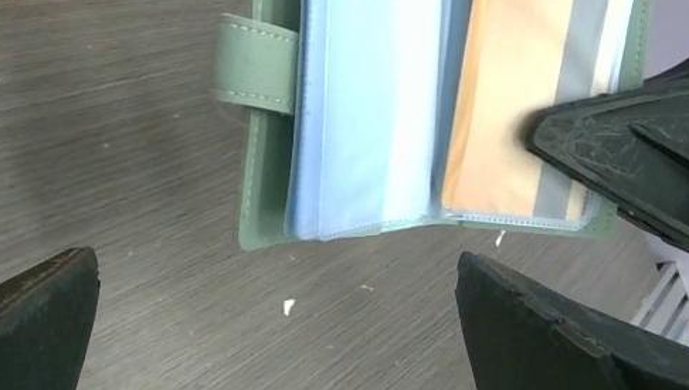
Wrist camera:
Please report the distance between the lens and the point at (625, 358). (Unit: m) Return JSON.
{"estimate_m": 0.086}
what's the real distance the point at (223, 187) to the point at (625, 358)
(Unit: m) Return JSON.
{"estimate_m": 0.263}
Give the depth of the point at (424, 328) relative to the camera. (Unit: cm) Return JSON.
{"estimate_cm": 41.8}
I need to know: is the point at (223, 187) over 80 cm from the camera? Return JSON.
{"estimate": false}
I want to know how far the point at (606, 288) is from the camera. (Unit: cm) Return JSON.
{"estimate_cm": 62.2}
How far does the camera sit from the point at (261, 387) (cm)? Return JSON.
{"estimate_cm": 31.6}
